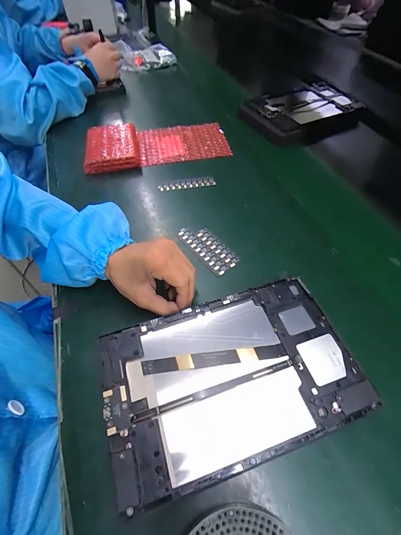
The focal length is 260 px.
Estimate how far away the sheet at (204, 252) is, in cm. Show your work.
Endpoints: (183, 228), (227, 271)
Actual size ≈ 8.7 cm
Size in pixels = sqrt((227 - 183)^2 + (271 - 228)^2) = 62 px
Depth = focal length * actual size / size in pixels = 260 * 8.7 / 62 = 36.5 cm
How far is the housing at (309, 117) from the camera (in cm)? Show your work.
Endpoints: (254, 129), (354, 99)
Actual size ≈ 25.0 cm
Size in pixels = sqrt((354 - 254)^2 + (129 - 99)^2) = 104 px
Depth = focal length * actual size / size in pixels = 260 * 25.0 / 104 = 62.5 cm
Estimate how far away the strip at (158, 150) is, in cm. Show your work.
Endpoints: (84, 151), (224, 134)
Actual size ≈ 27.8 cm
Size in pixels = sqrt((224 - 84)^2 + (151 - 134)^2) = 141 px
Depth = focal length * actual size / size in pixels = 260 * 27.8 / 141 = 51.3 cm
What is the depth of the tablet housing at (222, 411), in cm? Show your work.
Endpoints: (115, 488), (375, 388)
Actual size ≈ 27.3 cm
Size in pixels = sqrt((375 - 115)^2 + (488 - 388)^2) = 279 px
Depth = focal length * actual size / size in pixels = 260 * 27.3 / 279 = 25.4 cm
